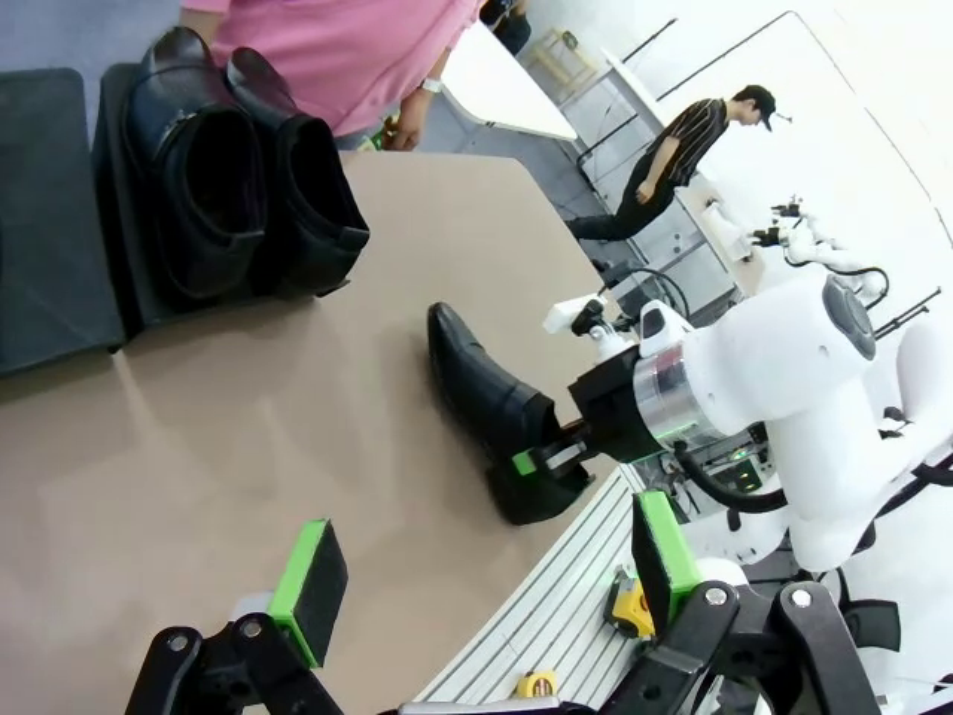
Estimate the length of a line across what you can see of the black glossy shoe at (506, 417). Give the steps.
Physical size ≈ 25.9 cm
Endpoints: (451, 307), (556, 515)
Apparent size = √((556 - 451)² + (515 - 307)²) = 233 px
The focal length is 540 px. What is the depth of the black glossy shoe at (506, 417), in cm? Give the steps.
Depth = focal length × physical size / apparent size = 540 × 25.9 / 233 = 60.0 cm
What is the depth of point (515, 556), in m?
0.58
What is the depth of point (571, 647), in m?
0.75
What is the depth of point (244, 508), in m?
0.41
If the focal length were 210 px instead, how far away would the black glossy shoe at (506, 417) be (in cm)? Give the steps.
Depth = focal length × physical size / apparent size = 210 × 25.9 / 233 = 23.3 cm
